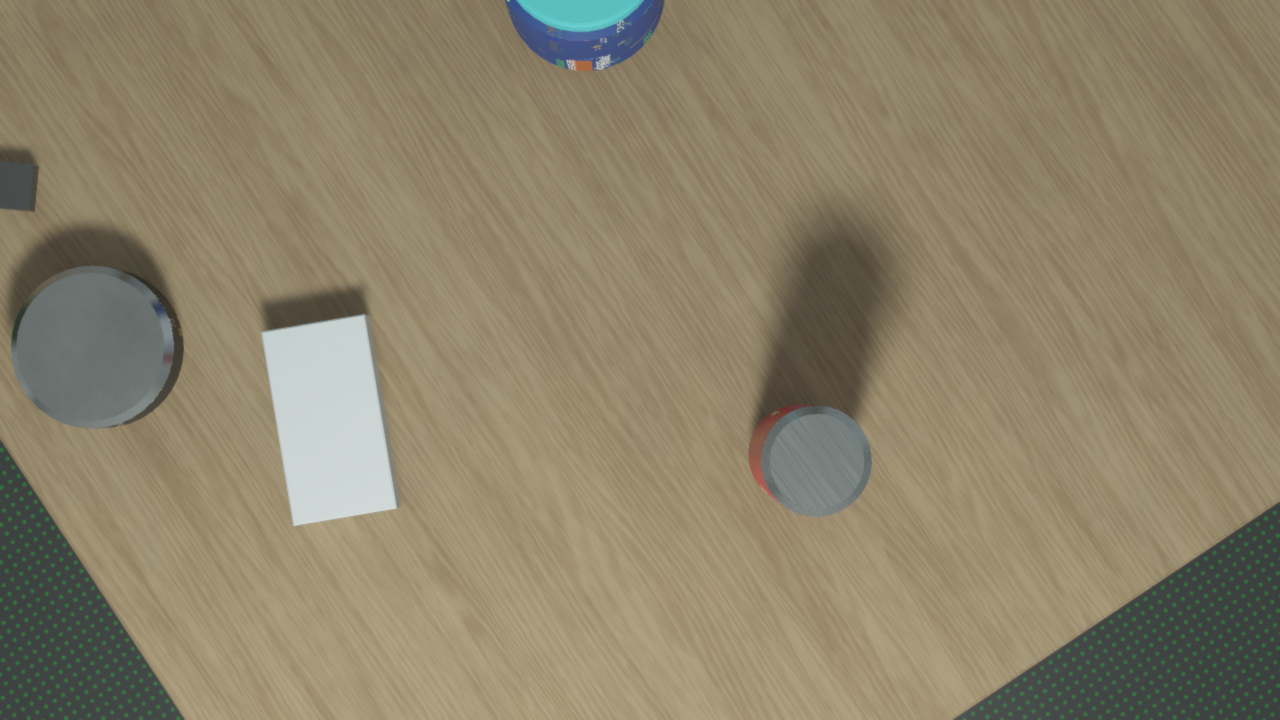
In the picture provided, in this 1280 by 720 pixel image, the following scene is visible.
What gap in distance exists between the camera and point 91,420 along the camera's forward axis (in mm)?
1165

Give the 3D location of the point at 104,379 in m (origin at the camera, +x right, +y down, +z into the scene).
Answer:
(-0.278, 0.010, 1.166)

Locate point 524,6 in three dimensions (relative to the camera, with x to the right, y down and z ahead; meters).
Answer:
(-0.056, -0.170, 1.081)

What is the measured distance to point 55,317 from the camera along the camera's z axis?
116.6 centimetres

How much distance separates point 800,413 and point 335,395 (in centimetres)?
26.0

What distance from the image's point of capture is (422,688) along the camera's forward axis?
1.20 metres

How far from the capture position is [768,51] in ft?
3.95

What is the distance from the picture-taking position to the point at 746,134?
1.20m

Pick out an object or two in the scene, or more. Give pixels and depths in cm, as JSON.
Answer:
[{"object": "can", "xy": [810, 459], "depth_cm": 106.6}]

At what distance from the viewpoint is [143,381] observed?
45.90 inches

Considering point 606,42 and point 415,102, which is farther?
point 415,102

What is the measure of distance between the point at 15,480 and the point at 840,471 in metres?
1.17

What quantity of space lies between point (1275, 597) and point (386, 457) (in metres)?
1.12

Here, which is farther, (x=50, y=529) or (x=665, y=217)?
(x=50, y=529)

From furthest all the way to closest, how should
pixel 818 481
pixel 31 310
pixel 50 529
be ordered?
pixel 50 529
pixel 31 310
pixel 818 481

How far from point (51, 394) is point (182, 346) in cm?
7.3

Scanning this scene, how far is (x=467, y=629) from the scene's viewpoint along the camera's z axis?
1198 mm

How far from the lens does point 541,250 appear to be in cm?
120.2
